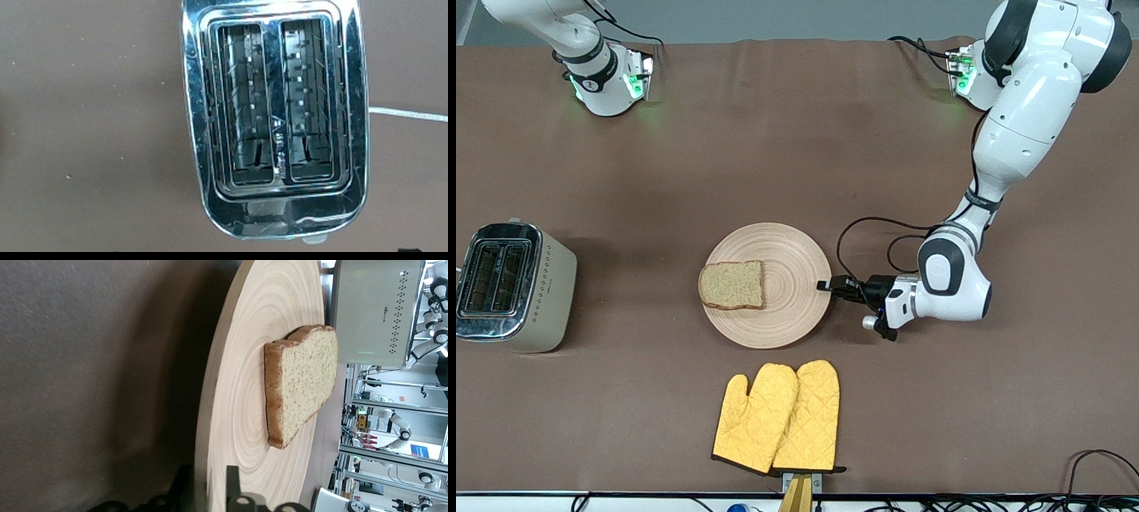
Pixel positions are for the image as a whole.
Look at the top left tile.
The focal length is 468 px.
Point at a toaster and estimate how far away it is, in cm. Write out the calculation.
Position in the image: (274, 100)
Edge pixels: (186, 103), (367, 89)
Size in pixels = √((367 − 186)² + (103 − 89)²) = 182 px
Physical size ≈ 15.4 cm
Distance = focal length × physical size ÷ size in pixels = 468 × 15.4 ÷ 182 = 39.6 cm
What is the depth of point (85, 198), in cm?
59.1
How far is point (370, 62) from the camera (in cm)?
57.1
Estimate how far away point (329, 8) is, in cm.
38.6
